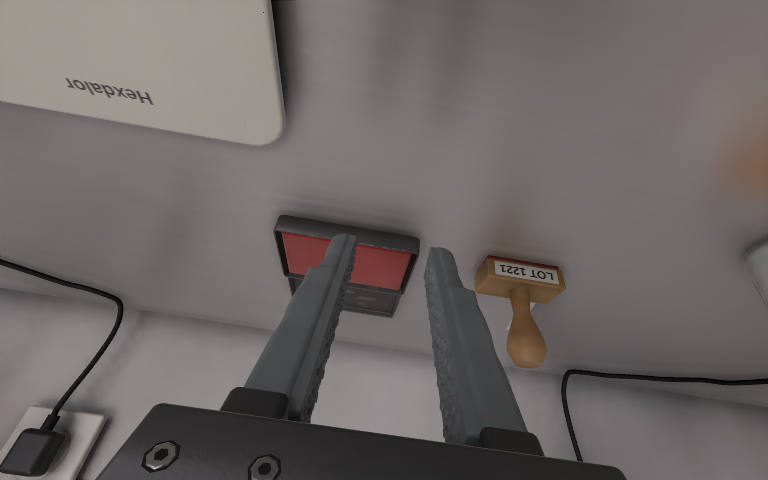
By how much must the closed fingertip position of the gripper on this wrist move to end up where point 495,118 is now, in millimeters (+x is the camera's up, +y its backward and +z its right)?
(70, -7, 53)

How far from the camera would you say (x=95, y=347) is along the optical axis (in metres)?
0.440

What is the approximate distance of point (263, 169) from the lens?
0.223 meters

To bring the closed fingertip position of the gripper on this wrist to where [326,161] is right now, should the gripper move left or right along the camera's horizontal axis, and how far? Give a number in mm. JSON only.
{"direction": "left", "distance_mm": 39}

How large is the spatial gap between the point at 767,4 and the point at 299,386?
0.205 metres

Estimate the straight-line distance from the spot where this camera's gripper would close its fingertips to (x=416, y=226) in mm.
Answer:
89

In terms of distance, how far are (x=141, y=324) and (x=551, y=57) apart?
0.545 metres

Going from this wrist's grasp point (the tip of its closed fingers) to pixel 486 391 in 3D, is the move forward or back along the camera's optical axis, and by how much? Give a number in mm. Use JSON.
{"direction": "back", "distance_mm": 85}

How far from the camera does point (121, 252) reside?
0.340 m

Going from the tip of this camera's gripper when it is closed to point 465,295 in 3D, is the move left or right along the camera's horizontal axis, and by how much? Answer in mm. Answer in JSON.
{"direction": "right", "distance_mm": 26}

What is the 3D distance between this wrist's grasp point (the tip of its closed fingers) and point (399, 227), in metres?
0.091

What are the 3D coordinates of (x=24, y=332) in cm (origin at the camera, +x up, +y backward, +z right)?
(-11.9, -43.9, -46.2)

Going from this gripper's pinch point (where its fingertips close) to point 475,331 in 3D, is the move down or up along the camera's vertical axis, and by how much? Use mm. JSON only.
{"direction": "down", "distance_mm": 20}

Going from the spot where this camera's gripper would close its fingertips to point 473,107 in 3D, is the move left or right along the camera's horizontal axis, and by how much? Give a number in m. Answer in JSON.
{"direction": "right", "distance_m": 0.041}

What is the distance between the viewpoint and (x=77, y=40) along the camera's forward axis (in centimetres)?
14.7

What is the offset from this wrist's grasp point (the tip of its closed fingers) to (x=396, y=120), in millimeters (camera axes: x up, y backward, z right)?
(72, -14, 3)

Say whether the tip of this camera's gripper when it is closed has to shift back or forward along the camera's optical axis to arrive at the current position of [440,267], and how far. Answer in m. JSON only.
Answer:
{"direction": "back", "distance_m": 0.023}

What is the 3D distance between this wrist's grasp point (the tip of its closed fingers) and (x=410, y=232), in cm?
9.4

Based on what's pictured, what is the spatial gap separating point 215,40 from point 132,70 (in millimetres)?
48

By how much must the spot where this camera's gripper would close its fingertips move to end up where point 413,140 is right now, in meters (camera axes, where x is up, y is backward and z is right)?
(0.064, -0.023, 0.013)
